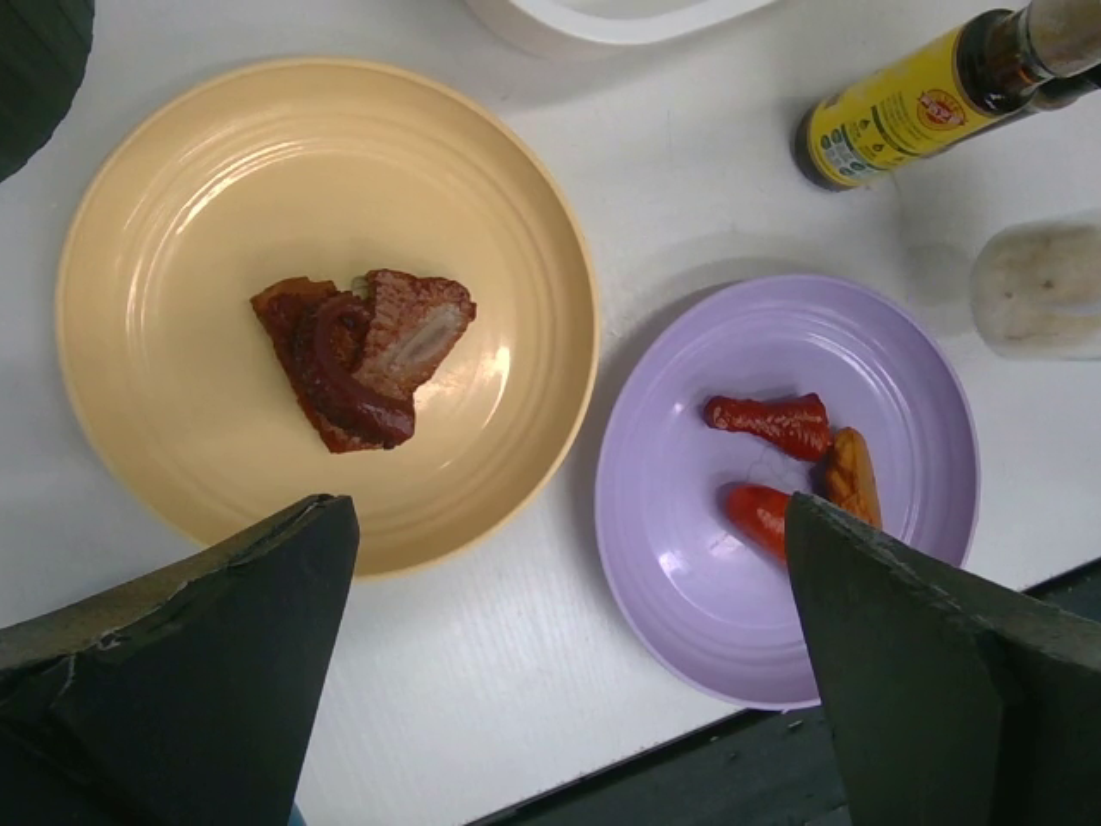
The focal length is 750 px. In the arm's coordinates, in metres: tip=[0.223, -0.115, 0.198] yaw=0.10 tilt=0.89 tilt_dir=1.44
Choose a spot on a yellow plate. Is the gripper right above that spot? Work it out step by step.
Yellow plate: pixel (329, 171)
Spot straight below the gripper: (457, 456)
Offset right in the picture ≈ -0.052 m
Offset up in the picture ≈ 0.115 m
Picture right, in the arm's axes = (cos(yaw), sin(yaw)) = (cos(0.10), sin(0.10)) = (0.995, 0.100)
Picture up, in the arm's axes = (-sin(yaw), cos(yaw)) = (-0.100, 0.995)
Move = offset right × picture right + offset up × picture up = -0.052 × (0.995, 0.100) + 0.115 × (-0.100, 0.995) = (-0.063, 0.109) m
Target = tip + move = (0.223, -0.115) + (-0.063, 0.109) = (0.160, -0.006) m
Distance to move = √((-0.063)² + 0.109²) = 0.126 m
Lined up (within 0.02 m)? 0.126 ≥ 0.02, so no
